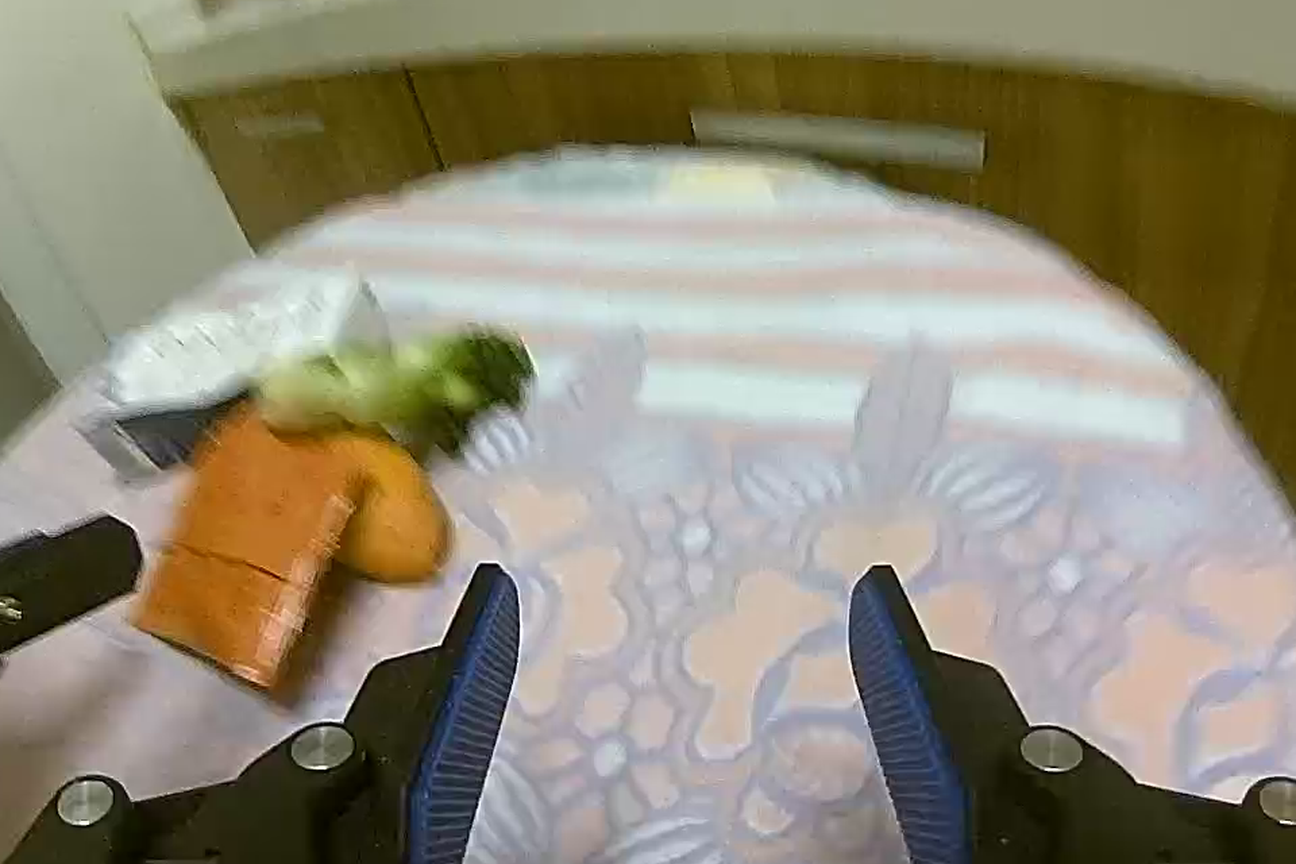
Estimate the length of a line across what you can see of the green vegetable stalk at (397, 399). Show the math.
Real size ≈ 2.9 cm
Opposite edges: (389, 347), (404, 443)
Size in pixels = √((404 - 389)² + (443 - 347)²) = 97 px
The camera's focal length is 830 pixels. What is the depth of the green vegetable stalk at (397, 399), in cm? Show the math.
Distance = focal length · real size / size in pixels = 830 · 2.9 / 97 = 24.8 cm
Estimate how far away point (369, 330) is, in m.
0.292
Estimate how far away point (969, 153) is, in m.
0.321
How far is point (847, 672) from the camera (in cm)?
18.1
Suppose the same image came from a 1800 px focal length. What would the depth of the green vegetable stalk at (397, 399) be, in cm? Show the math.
Distance = focal length · real size / size in pixels = 1800 · 2.9 / 97 = 53.8 cm
